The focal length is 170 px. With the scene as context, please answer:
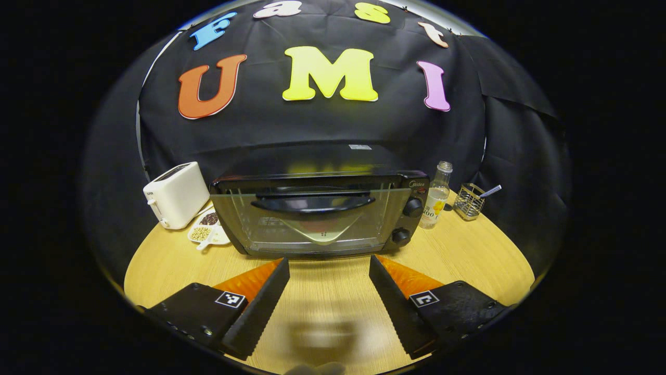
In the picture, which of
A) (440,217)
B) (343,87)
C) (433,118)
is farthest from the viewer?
(433,118)

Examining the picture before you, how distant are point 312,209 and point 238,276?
12.4 cm

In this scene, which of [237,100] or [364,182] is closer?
[364,182]

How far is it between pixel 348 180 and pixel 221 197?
7.16 inches

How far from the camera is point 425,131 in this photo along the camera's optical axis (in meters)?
0.585

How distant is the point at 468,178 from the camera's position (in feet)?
2.390

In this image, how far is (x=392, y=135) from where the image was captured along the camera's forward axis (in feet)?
1.903

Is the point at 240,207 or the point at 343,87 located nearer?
the point at 240,207

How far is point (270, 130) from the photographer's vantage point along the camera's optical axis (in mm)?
505

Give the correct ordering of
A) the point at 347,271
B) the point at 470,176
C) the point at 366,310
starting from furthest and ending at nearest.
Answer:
1. the point at 470,176
2. the point at 347,271
3. the point at 366,310

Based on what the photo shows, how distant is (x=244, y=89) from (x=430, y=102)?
2.411 feet

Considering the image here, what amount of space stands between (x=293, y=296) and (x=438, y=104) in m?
0.888

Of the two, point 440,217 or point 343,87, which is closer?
point 440,217

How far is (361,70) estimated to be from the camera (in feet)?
1.499

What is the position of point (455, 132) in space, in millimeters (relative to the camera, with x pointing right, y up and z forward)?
(598, 324, 595)

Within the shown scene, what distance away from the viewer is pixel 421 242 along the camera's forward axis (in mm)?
329

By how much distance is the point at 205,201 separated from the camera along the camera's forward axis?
44.7 cm

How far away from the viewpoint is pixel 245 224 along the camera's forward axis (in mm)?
235

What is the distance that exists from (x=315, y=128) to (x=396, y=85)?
0.383 m

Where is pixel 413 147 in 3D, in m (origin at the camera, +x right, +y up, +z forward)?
(0.340, 0.206, 0.611)

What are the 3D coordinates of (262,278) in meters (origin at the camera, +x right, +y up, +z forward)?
(-0.053, -0.076, 0.103)

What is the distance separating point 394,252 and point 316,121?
19.79 inches

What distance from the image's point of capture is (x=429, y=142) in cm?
61.0
